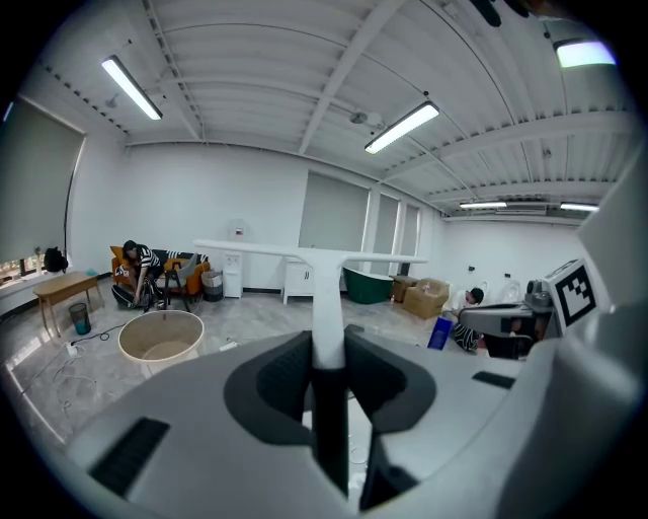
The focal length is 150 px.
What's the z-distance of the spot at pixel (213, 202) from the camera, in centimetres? I'd say 213.0 centimetres.
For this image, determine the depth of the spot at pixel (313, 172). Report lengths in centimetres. The spot at pixel (313, 172) sits about 273.8 centimetres away.
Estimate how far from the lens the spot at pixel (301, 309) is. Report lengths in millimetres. It's about 2289 millimetres away.
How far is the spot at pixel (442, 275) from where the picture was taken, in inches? About 175.0 inches from the camera.
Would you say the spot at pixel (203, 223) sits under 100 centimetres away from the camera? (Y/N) N
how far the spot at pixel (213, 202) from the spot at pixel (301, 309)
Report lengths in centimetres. They're about 230.0 centimetres apart.
